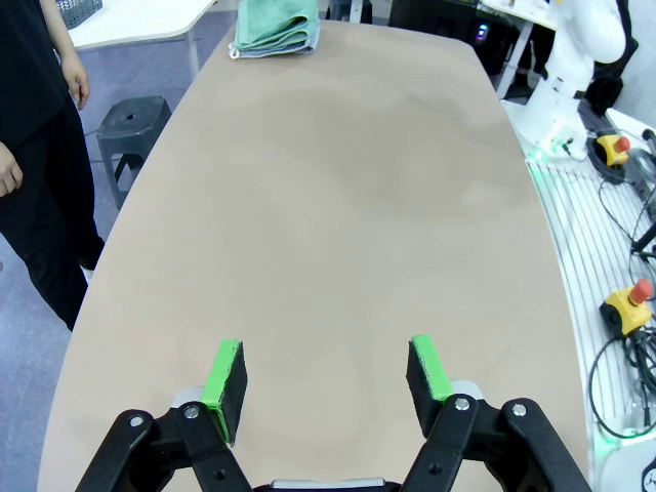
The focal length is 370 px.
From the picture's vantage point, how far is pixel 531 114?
2.523ft

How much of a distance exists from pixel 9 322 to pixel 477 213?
1.79m

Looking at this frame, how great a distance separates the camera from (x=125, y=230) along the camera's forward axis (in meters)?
0.43

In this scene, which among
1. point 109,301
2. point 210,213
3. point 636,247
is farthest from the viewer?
point 636,247

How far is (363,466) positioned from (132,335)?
27.1 cm

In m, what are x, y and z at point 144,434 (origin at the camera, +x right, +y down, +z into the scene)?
(-0.050, 0.049, 0.085)

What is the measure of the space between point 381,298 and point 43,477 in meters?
0.43

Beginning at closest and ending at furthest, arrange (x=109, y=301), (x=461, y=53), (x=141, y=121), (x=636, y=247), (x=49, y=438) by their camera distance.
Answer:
(x=49, y=438) < (x=109, y=301) < (x=636, y=247) < (x=461, y=53) < (x=141, y=121)

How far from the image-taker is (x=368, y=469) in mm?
303

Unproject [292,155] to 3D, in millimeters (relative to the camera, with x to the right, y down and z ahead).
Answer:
(-48, -138, 515)

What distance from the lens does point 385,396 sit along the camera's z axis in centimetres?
34.4

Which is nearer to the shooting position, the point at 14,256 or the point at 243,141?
the point at 243,141

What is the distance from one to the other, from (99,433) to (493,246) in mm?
511

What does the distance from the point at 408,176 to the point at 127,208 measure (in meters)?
0.39

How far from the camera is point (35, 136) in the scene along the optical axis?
1.907ft

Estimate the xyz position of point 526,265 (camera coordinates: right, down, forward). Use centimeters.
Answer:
(26.1, 1.8, 44.0)

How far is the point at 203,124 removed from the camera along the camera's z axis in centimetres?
54.9

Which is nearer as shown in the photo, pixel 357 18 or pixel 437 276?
pixel 437 276

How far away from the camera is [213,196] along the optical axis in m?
0.47

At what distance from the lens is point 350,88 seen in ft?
2.04

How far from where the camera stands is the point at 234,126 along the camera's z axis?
0.55m

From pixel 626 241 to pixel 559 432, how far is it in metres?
0.61

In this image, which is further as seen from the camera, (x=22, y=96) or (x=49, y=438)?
(x=22, y=96)
